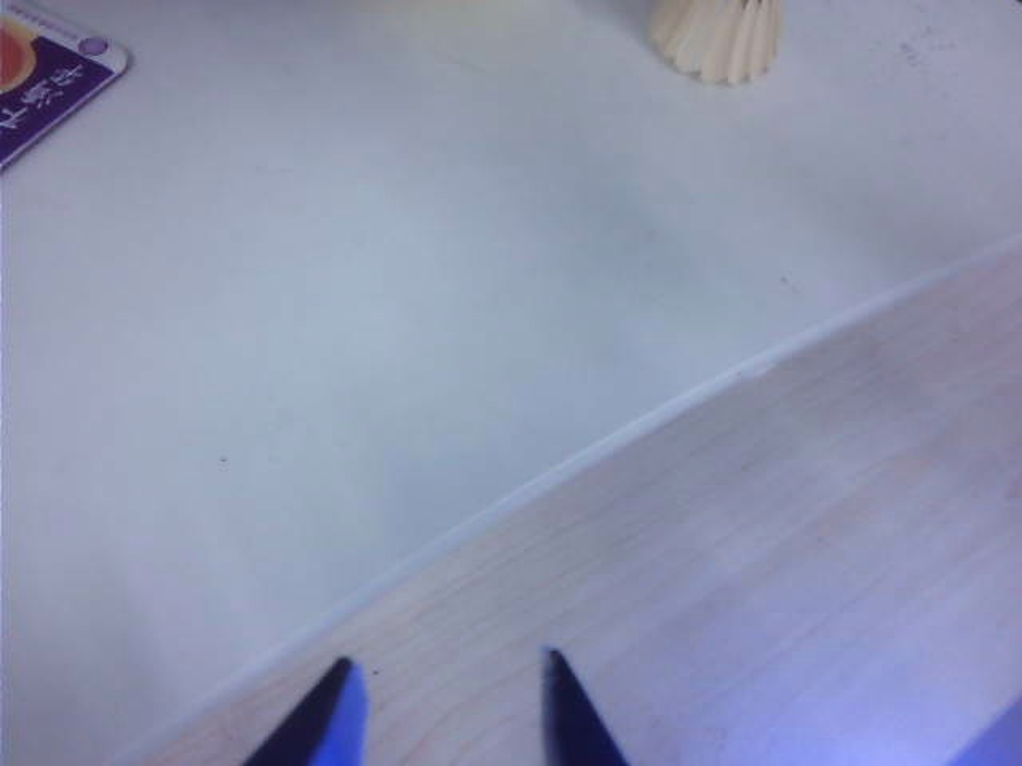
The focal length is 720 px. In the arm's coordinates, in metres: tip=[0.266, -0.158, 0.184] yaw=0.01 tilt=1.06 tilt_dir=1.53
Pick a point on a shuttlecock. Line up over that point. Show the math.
Shuttlecock: pixel (722, 40)
Spot straight below the gripper: (439, 755)
Gap right in the picture ≈ 0.101 m
Gap up in the picture ≈ 0.284 m
Picture right, in the arm's axes = (cos(yaw), sin(yaw)) = (cos(0.01), sin(0.01)) = (1.000, 0.010)
Picture up, in the arm's axes = (-sin(yaw), cos(yaw)) = (-0.010, 1.000)
Move = gap right · picture right + gap up · picture up = 0.101 · (1.000, 0.010) + 0.284 · (-0.010, 1.000) = (0.098, 0.285) m
Goal = tip + move = (0.266, -0.158) + (0.098, 0.285) = (0.364, 0.127) m
Distance to move = √(0.098² + 0.285²) = 0.301 m
Lined up already (within 0.02 m)? 0.301 ≥ 0.02, so no
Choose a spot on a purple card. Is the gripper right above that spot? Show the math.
Purple card: pixel (55, 64)
Spot straight below the gripper: (439, 755)
Gap right in the picture ≈ -0.168 m
Gap up in the picture ≈ 0.231 m
Picture right, in the arm's axes = (cos(yaw), sin(yaw)) = (cos(0.01), sin(0.01)) = (1.000, 0.010)
Picture up, in the arm's axes = (-sin(yaw), cos(yaw)) = (-0.010, 1.000)
Move = gap right · picture right + gap up · picture up = -0.168 · (1.000, 0.010) + 0.231 · (-0.010, 1.000) = (-0.170, 0.229) m
Goal = tip + move = (0.266, -0.158) + (-0.170, 0.229) = (0.096, 0.071) m
Distance to move = √((-0.170)² + 0.229²) = 0.285 m
Lined up (within 0.02 m)? 0.285 ≥ 0.02, so no
